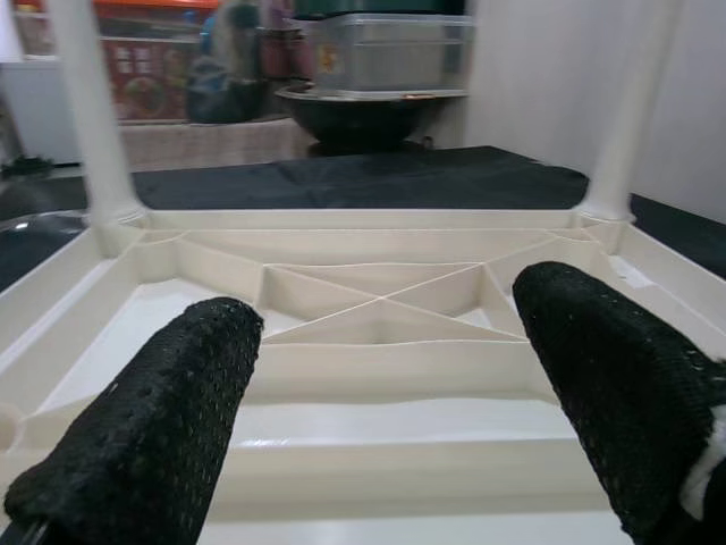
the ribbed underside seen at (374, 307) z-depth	258 millimetres
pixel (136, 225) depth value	383 millimetres
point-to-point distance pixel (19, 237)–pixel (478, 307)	426 millimetres
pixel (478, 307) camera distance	309 millimetres
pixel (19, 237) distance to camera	435 millimetres
